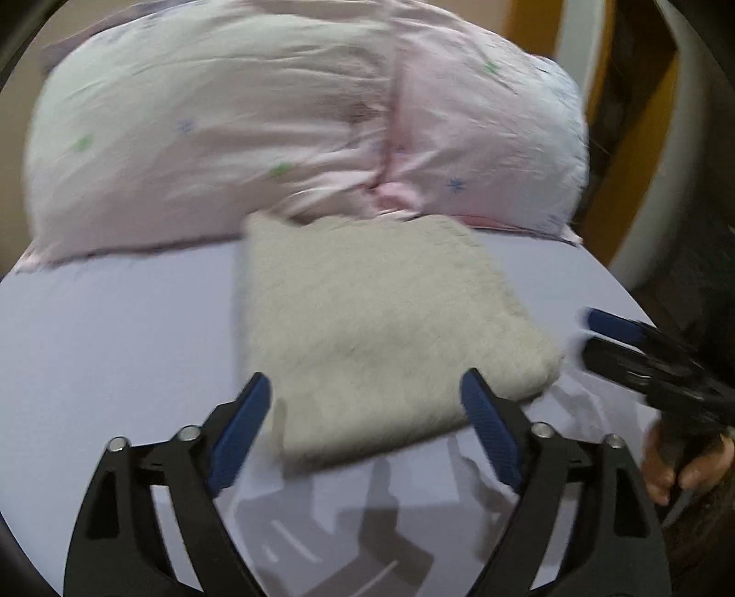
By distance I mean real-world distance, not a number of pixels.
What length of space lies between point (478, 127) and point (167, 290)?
1.371 ft

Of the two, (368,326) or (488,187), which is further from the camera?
(488,187)

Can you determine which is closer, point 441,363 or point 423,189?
point 441,363

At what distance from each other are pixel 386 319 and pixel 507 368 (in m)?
0.084

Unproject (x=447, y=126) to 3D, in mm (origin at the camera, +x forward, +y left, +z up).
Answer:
(307, -108, 230)

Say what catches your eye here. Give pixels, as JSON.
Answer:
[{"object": "lilac bed sheet", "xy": [115, 349]}, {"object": "beige cable-knit sweater", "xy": [368, 331]}]

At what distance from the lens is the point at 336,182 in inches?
11.97

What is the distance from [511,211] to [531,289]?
16.3 cm

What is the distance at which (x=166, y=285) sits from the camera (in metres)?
0.228

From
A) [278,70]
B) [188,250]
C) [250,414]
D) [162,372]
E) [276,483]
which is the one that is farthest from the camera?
[188,250]

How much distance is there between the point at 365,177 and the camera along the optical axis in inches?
12.65

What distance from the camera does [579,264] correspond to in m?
0.428

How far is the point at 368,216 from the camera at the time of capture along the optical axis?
340mm

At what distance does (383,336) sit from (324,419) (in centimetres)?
6.0

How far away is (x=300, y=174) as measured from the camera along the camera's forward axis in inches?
11.06

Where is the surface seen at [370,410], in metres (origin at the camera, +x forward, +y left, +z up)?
(0.134, -0.003, -0.054)

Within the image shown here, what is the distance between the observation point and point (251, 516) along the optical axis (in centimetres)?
11.1

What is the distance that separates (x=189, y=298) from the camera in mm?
223
